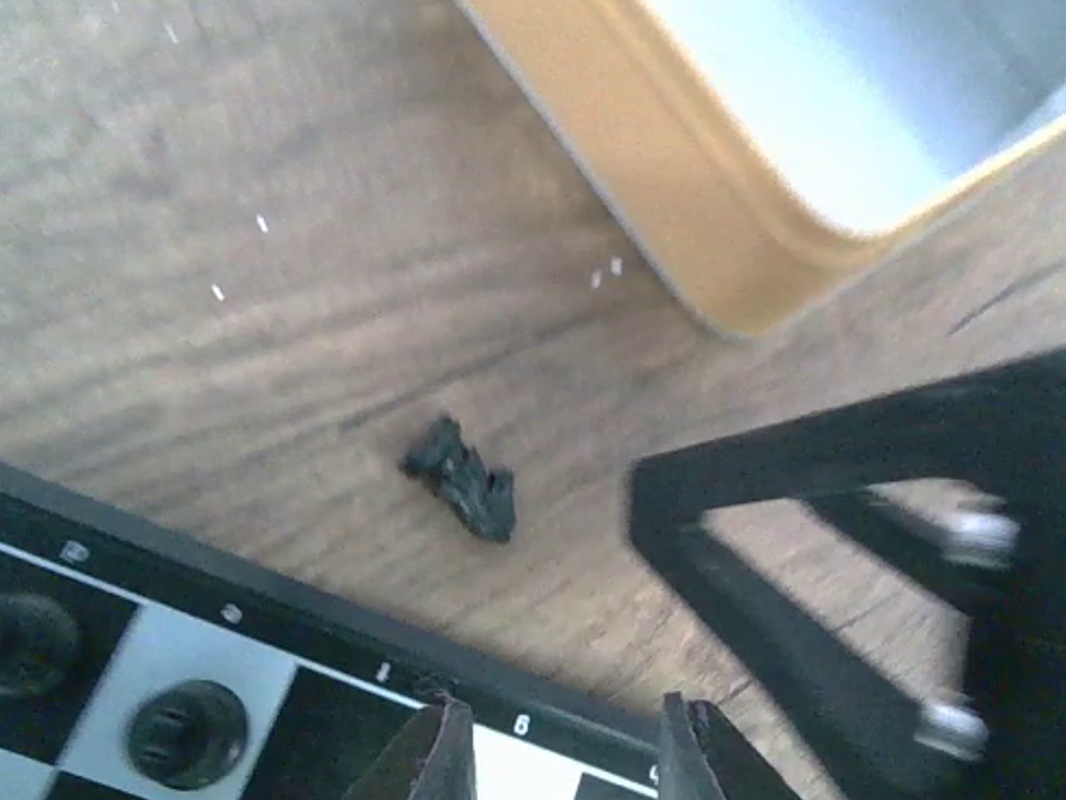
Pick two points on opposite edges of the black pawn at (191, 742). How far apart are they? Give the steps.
Actual size ≈ 1.8 cm
Edges: (166, 692), (211, 781)
Apparent size = sqrt((211 - 166)^2 + (781 - 692)^2) = 100 px
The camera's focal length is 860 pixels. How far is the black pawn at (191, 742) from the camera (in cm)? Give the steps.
Depth = focal length * actual size / apparent size = 860 * 1.8 / 100 = 15.5 cm
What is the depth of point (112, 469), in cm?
18.7
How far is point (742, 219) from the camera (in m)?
0.21
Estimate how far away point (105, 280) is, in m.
0.20
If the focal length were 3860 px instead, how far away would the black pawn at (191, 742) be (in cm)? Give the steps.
Depth = focal length * actual size / apparent size = 3860 * 1.8 / 100 = 69.5 cm
